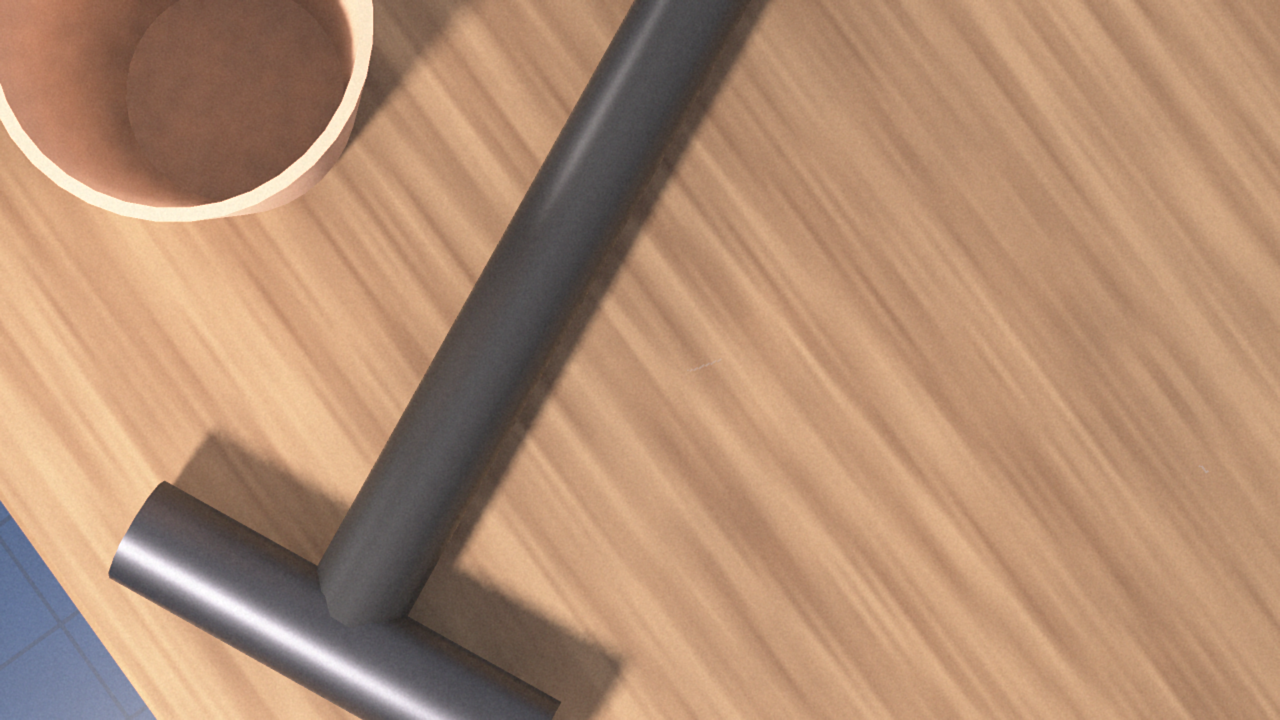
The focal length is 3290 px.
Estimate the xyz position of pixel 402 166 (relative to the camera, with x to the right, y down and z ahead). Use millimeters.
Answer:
(-59, -48, 814)

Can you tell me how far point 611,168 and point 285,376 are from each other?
97mm

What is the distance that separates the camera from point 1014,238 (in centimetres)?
81.3

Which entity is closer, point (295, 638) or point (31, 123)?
point (31, 123)

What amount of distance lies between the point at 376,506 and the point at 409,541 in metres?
0.012

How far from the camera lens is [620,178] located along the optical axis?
0.790m

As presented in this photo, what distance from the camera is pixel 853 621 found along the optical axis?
807 mm

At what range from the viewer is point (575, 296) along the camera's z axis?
79.3 centimetres

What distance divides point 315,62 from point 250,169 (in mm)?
31

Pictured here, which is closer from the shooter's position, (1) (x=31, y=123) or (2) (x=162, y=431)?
(1) (x=31, y=123)

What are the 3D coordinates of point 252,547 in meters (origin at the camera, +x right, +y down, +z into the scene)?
(-0.093, 0.045, 0.787)

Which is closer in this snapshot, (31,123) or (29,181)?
(31,123)

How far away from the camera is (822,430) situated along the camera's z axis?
810mm

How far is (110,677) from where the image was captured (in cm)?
165.0

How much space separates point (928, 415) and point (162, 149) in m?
0.200

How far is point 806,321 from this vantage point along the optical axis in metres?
0.812

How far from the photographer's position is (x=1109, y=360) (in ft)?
2.662

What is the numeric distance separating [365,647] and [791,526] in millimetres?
110

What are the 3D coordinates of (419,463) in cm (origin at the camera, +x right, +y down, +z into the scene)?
(-5.3, 2.5, 78.5)

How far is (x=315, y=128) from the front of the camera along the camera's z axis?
811 mm

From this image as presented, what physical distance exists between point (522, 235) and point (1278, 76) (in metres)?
0.192
